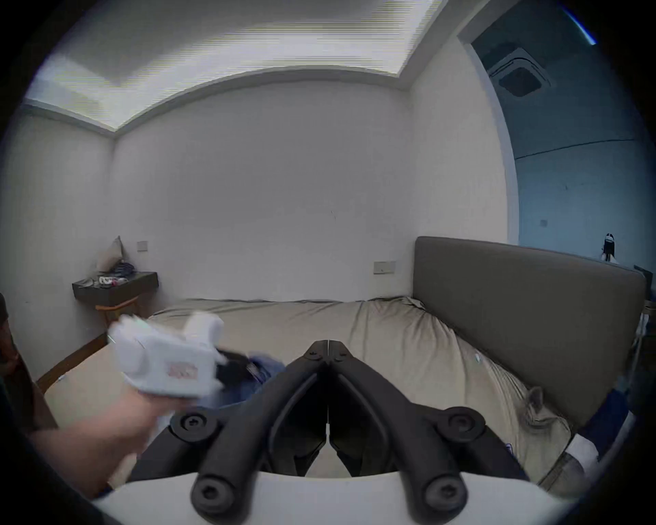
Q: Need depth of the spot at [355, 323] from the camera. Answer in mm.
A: 1085 mm
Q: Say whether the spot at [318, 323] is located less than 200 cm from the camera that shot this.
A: yes
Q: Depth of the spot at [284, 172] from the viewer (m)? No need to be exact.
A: 1.29 m
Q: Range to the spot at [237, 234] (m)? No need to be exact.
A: 1.34 m
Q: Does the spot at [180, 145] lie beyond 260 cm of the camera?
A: no
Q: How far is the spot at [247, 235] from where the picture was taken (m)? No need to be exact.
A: 1.34 m
